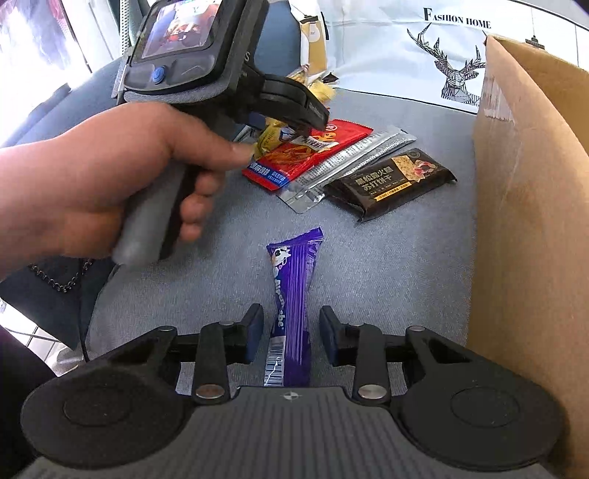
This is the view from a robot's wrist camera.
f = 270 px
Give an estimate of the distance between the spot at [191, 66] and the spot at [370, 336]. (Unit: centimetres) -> 14.8 centimetres or so.
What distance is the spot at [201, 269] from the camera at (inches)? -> Maybe 8.2 inches.
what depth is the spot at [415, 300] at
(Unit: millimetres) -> 166 millimetres or so.
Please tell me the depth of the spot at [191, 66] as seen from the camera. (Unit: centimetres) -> 11.2 centimetres, roughly.
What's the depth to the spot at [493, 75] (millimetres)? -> It's roughly 150 millimetres from the lens.
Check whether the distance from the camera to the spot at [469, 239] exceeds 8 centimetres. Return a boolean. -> true
